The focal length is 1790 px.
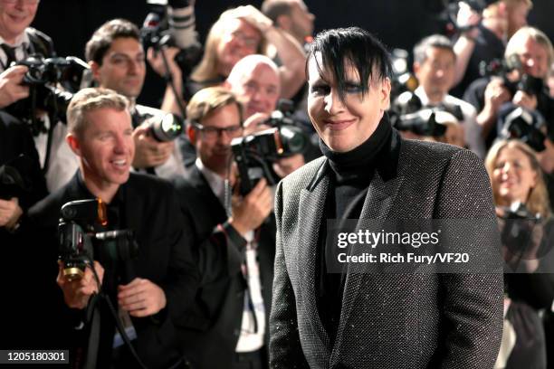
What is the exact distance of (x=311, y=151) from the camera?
24.3 ft

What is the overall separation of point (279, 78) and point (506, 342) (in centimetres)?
161

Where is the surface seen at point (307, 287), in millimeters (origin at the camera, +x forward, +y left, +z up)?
(3771, -64, -217)

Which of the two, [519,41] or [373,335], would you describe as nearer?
[373,335]

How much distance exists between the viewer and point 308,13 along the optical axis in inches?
372

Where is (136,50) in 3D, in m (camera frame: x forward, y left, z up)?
(6.31, 0.50, 0.48)

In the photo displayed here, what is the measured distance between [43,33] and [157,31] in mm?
875

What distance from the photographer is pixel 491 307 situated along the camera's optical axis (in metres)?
3.49

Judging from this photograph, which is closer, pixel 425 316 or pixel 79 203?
pixel 425 316

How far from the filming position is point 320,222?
12.5 ft

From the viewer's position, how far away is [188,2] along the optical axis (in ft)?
23.8

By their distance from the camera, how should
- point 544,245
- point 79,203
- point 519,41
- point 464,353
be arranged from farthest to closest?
point 519,41 > point 544,245 > point 79,203 > point 464,353

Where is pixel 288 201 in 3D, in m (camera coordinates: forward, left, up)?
(4.04, -0.03, -0.04)

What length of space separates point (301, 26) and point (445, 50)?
2.43ft

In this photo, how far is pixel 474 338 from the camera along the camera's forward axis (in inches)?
135

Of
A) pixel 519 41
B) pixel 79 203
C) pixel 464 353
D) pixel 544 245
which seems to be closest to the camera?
pixel 464 353

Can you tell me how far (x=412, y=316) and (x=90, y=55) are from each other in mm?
2959

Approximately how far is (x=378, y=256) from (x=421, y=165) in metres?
0.20

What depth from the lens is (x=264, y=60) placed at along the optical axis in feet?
24.1

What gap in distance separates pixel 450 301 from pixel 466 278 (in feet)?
0.21

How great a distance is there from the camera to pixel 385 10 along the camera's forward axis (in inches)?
421

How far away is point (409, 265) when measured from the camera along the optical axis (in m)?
3.58

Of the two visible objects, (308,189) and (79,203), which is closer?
(308,189)
